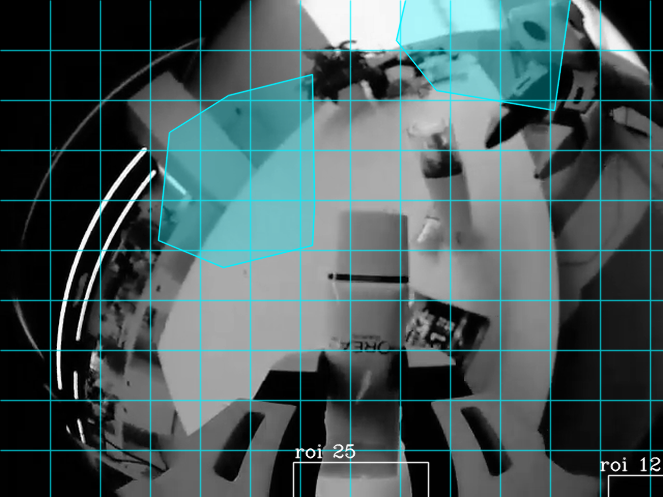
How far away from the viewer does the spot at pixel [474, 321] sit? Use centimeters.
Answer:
20.0 cm
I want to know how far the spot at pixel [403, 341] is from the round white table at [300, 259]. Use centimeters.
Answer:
32.9 cm
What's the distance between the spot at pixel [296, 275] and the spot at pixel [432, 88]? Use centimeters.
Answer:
82.7 cm
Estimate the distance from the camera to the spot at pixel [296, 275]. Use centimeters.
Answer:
38.6 cm
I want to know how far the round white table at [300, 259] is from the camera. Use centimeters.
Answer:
40.8 cm
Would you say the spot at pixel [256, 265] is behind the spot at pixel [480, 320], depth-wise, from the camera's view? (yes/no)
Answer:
yes
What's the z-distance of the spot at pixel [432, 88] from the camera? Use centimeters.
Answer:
63.0 cm
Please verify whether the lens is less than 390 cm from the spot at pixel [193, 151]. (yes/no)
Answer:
yes
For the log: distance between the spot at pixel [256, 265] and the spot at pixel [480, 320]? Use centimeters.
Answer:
46.1 cm
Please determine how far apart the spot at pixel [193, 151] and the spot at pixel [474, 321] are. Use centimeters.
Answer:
278.8 cm
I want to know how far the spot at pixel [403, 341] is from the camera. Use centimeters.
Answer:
10.6 cm
